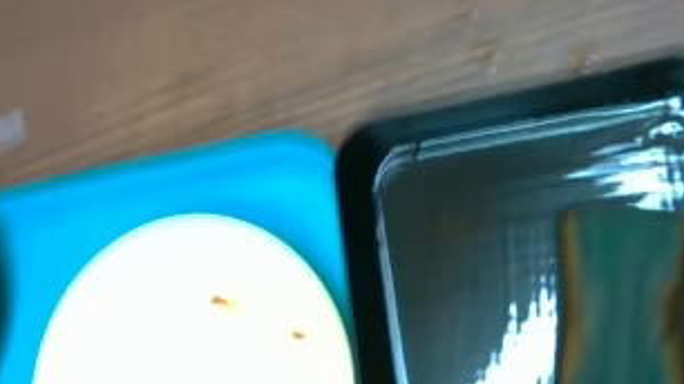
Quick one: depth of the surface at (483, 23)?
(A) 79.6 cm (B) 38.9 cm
(B)

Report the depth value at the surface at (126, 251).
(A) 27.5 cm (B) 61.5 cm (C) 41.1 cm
(C)

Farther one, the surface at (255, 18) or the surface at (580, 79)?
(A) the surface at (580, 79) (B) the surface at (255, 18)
(B)

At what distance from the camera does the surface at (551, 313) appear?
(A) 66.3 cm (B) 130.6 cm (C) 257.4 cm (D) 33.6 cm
(D)

